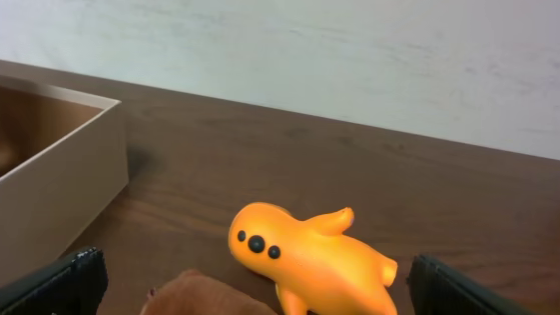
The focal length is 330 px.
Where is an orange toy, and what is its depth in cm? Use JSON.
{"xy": [329, 272], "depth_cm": 23.6}
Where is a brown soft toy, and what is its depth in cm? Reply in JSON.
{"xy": [199, 309], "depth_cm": 19.3}
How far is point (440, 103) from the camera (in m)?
0.572
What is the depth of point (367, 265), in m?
0.238
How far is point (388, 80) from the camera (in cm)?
56.3
